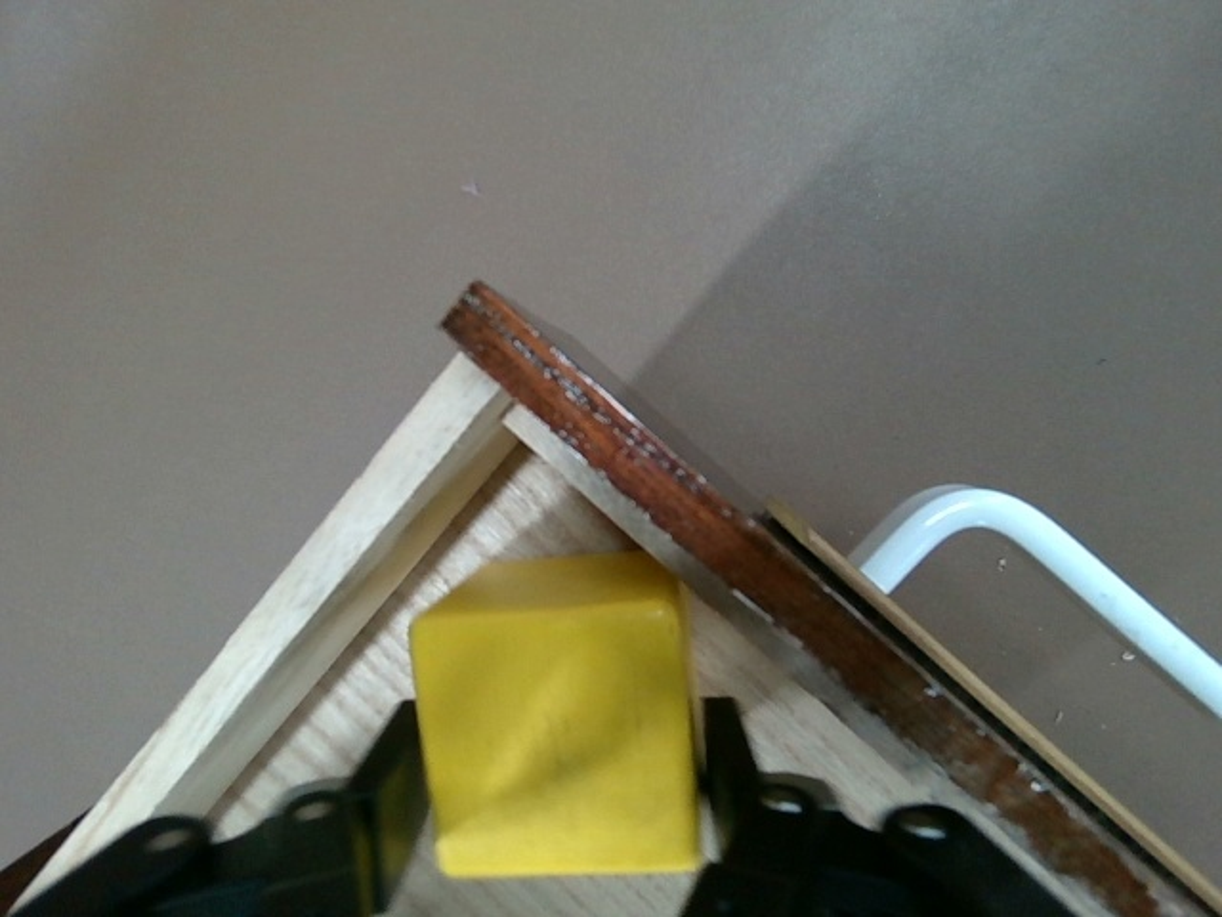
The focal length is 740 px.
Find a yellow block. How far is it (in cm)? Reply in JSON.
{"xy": [554, 677], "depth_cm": 12.7}
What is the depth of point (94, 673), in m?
0.340
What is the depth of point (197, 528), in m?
0.317
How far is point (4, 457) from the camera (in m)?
0.331
